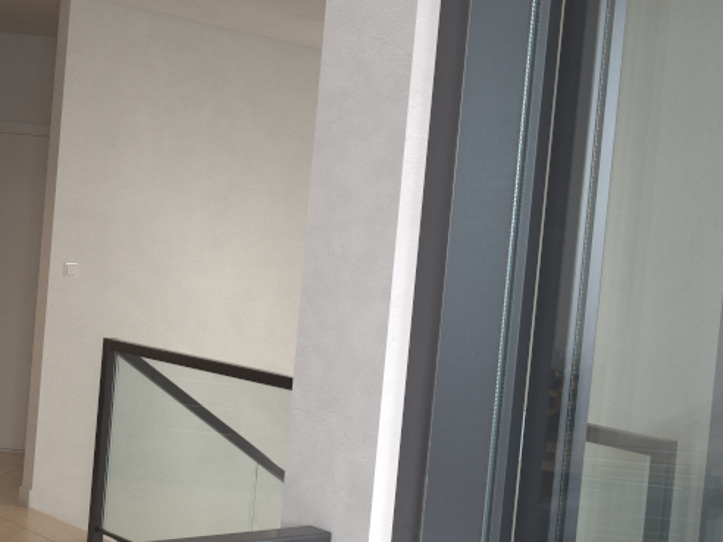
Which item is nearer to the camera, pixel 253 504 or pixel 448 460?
pixel 448 460

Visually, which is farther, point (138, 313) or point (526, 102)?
point (138, 313)

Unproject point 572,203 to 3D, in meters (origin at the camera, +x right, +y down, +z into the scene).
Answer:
(0.29, -0.09, 1.80)

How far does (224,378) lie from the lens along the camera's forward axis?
5.38 m

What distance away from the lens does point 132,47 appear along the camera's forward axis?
280 inches

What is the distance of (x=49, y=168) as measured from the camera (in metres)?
6.94

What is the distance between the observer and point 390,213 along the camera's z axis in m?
1.83

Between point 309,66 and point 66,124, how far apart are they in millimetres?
1671

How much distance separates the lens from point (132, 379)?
19.4ft

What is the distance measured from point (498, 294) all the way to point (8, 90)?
7.18 meters

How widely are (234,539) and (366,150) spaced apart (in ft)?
1.90

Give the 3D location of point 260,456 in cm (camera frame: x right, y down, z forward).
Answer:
(-40, 74, 517)

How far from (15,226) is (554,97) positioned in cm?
714

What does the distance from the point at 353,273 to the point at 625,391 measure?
16.8 inches

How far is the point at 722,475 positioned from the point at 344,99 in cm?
76

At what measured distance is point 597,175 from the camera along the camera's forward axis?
1773mm

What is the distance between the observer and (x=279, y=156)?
25.7 ft

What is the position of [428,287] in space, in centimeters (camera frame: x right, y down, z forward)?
(9, 2, 183)

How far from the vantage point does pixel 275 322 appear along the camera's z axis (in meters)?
7.89

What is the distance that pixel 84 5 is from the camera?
692 centimetres

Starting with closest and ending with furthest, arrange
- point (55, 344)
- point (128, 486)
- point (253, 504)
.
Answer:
point (253, 504)
point (128, 486)
point (55, 344)

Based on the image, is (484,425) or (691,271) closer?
(691,271)

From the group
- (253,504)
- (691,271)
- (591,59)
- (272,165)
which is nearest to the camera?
(691,271)
